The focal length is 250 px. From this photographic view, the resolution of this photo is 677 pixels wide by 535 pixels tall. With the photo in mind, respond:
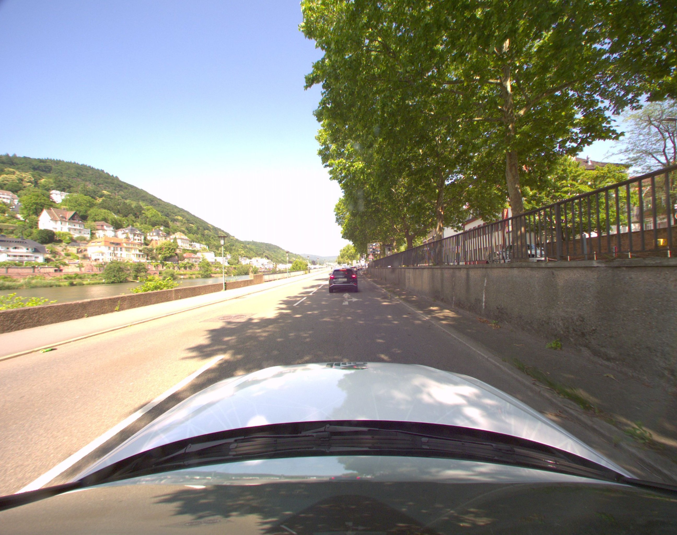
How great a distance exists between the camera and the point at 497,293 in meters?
5.86

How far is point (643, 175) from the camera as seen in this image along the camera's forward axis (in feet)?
9.95

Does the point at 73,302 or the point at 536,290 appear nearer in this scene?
the point at 536,290

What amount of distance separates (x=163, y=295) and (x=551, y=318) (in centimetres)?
1588

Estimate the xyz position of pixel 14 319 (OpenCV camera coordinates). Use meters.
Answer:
(-9.57, 1.53, 7.38)

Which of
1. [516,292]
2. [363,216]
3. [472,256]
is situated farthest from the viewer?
[363,216]

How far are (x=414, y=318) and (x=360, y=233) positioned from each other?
3320 centimetres

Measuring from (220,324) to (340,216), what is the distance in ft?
122

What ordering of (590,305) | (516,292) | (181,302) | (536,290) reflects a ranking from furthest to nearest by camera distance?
(181,302) → (516,292) → (536,290) → (590,305)

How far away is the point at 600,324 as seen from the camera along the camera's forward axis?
3.46 m

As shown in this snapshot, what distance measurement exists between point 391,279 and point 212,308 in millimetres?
13678

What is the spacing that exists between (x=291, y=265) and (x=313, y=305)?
47609 millimetres

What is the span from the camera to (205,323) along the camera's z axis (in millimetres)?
7553

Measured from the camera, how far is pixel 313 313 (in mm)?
8346

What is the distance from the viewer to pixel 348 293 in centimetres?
1463

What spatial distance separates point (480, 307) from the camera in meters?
6.59

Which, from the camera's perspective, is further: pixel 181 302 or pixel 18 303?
pixel 181 302

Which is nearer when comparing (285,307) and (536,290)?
(536,290)

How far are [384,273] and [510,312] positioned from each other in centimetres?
1875

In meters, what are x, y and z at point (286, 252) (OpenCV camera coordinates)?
(-9.04, -2.14, 40.49)

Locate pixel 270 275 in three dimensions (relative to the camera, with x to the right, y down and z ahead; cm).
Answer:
(-933, 124, 3238)

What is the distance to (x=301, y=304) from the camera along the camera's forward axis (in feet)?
34.6

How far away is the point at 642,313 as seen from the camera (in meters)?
2.97
